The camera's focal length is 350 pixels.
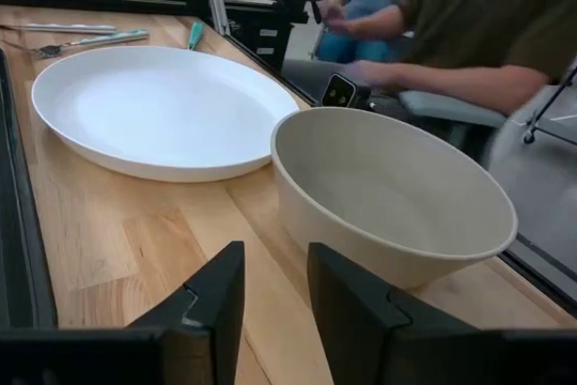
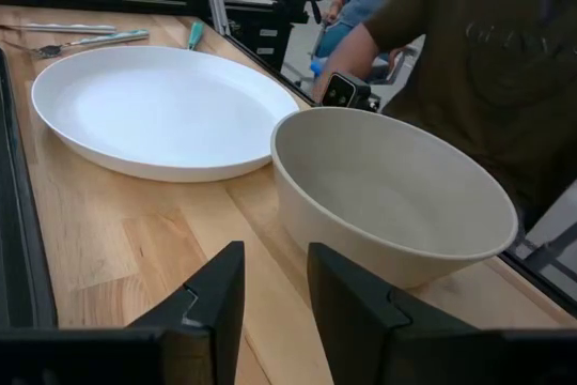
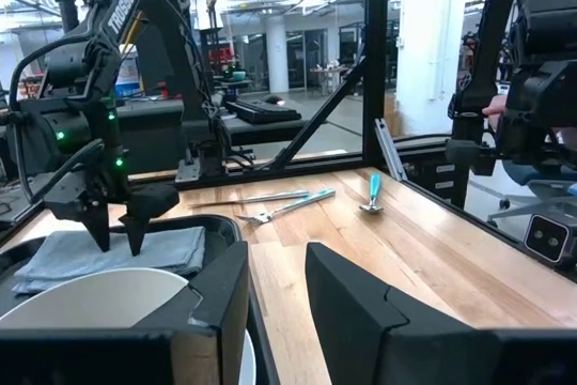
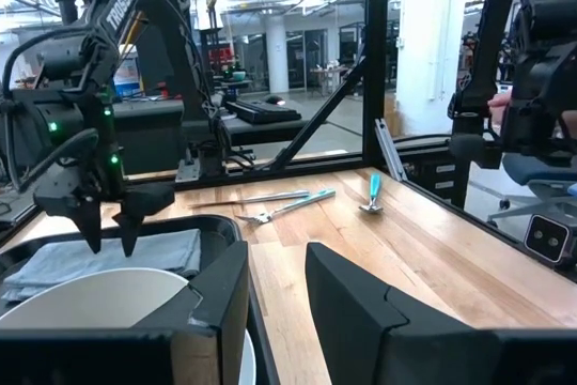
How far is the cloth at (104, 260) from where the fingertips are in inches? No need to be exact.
Roughly 17 inches
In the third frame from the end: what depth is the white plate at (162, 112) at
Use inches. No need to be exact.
Roughly 15 inches
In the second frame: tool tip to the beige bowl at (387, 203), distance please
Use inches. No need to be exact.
Roughly 9 inches
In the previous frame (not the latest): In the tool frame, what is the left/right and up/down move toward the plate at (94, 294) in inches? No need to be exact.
6 inches to the left, 6 inches down
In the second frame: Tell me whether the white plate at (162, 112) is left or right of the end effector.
Left
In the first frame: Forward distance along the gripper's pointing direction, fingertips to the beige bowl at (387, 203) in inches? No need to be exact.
Roughly 8 inches
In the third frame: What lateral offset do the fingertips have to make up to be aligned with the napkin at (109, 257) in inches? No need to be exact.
8 inches to the left
